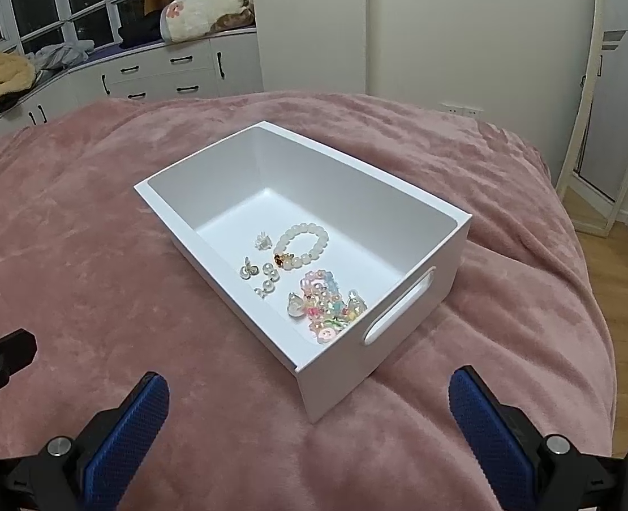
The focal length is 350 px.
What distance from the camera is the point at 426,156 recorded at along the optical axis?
0.46m

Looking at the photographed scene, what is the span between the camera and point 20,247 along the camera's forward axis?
404 millimetres

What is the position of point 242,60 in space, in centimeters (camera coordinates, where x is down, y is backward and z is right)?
(-90.5, -140.6, -32.4)

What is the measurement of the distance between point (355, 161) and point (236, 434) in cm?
26.3

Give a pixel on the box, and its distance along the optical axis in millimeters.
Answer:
(390,348), 275 millimeters

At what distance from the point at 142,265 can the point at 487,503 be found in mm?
416

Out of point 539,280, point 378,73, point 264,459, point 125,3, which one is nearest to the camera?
point 264,459

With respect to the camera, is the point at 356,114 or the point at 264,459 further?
the point at 356,114

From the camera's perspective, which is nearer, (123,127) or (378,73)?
(123,127)

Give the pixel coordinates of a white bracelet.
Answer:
(305, 246)

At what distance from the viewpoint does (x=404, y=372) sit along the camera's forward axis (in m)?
0.27

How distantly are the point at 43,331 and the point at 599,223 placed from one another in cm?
204.4

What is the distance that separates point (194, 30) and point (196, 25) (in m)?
0.03

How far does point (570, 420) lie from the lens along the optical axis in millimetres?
194

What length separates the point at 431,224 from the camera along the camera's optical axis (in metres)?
0.28

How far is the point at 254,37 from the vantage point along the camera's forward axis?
4.284 feet

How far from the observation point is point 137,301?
13.62 inches

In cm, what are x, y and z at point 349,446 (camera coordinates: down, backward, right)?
(14.0, -22.8, 2.6)

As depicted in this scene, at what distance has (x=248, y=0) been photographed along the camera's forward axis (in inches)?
48.55
